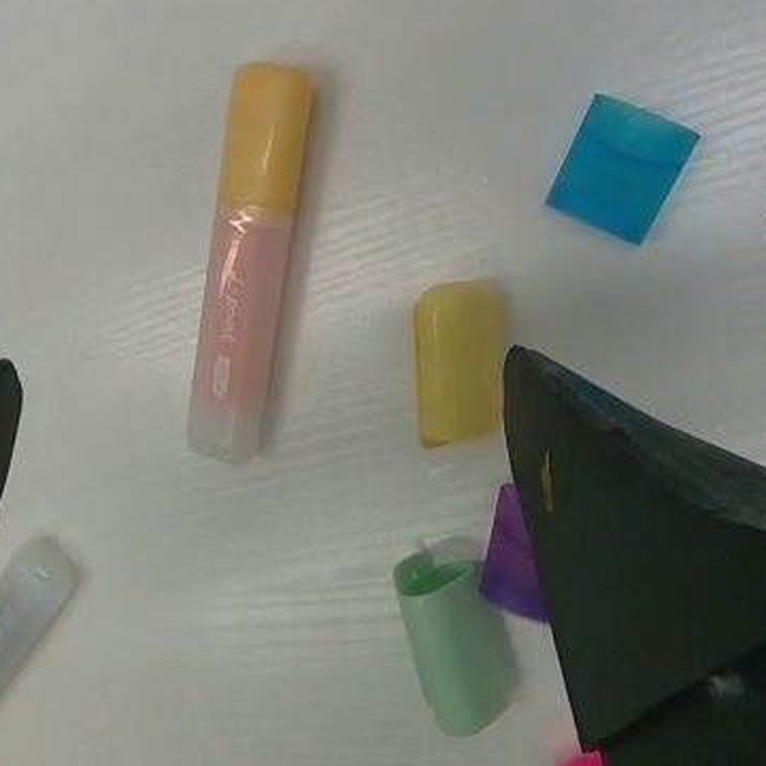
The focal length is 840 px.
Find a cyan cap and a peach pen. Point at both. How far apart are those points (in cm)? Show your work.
Cyan cap: at (626, 162), depth ≈ 20.2 cm
Peach pen: at (271, 94), depth ≈ 23.3 cm
Offset across the image ≈ 8.9 cm
Depth offset = 23.3 - 20.2 = 3.1 cm
Total distance = √(offset across the image² + depth offset²) = √(8.9² + 3.1²) = 9.4 cm
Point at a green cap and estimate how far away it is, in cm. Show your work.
Location: (456, 630)
Opposite edges: (413, 651), (504, 628)
Size in the image = √((504 - 413)² + (651 - 628)²) = 94 px
Physical size ≈ 2.5 cm
Distance from the camera = focal length · physical size / size in the image = 840 · 2.5 / 94 = 22.3 cm
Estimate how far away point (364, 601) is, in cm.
24.7
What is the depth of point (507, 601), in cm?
21.7
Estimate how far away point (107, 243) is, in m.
0.278
